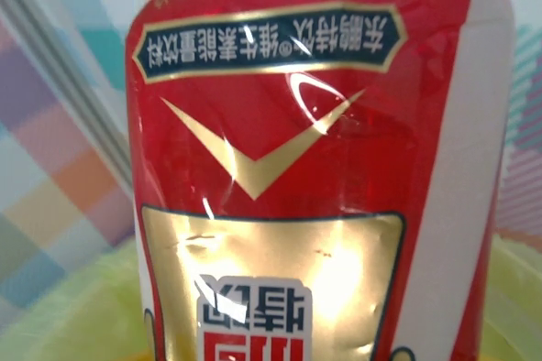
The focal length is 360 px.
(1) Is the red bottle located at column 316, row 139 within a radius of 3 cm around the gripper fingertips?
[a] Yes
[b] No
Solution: [b] No
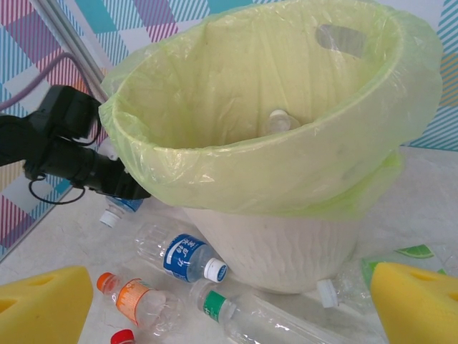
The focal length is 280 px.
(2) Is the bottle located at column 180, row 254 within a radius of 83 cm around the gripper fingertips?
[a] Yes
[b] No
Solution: [a] Yes
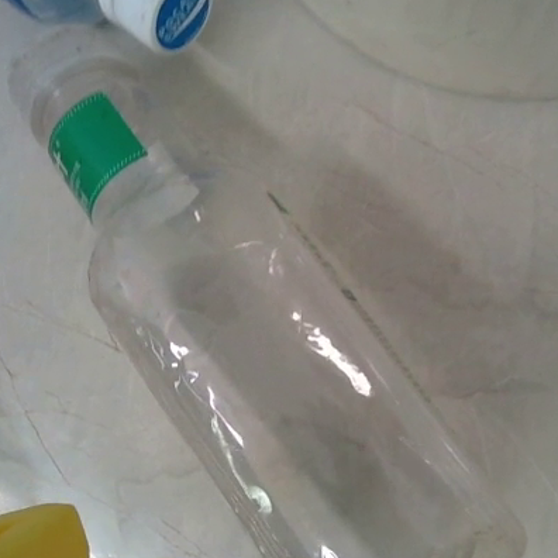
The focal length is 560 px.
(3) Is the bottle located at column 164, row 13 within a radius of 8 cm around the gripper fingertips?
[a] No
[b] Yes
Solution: [a] No
